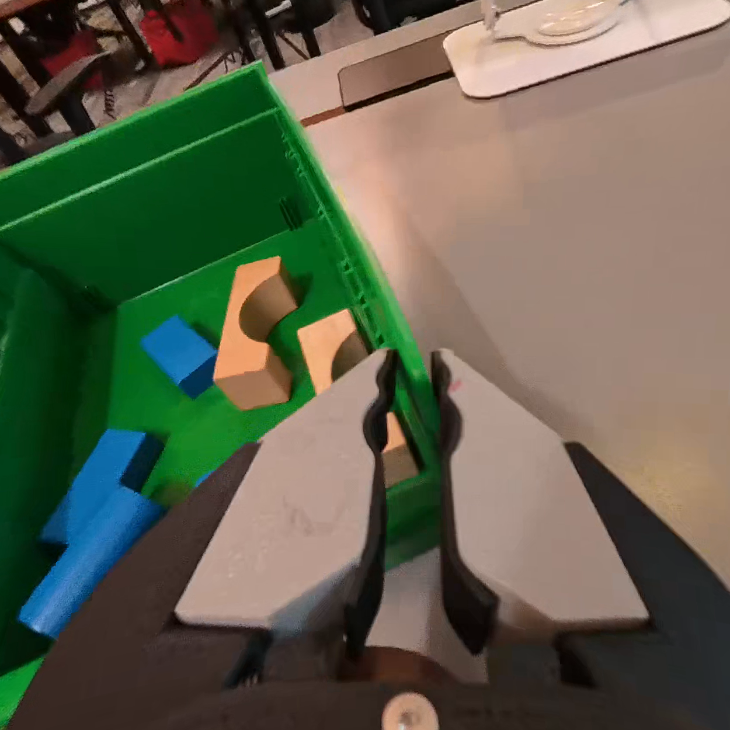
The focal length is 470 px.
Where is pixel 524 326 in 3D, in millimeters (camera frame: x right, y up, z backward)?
(88, 20, -247)

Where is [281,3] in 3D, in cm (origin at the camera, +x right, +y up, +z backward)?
(-52.4, 243.6, -346.6)

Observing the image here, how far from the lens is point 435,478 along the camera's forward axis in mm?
143

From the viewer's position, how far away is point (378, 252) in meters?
0.327

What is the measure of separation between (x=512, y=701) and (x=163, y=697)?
0.133 ft

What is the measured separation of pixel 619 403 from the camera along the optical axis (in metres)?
0.202

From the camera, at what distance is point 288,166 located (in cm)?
33.2

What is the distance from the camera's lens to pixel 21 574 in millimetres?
221

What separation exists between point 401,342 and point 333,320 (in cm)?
10.3

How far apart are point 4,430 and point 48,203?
147 mm

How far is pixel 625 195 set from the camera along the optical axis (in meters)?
0.285

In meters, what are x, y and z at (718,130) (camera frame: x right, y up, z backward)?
(0.232, 0.152, -0.294)

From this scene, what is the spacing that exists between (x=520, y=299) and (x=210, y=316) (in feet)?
0.652

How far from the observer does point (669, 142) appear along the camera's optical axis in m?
0.302

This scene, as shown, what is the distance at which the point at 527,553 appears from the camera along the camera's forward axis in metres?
0.068

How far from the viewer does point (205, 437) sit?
0.261 m

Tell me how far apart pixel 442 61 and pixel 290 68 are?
207 mm
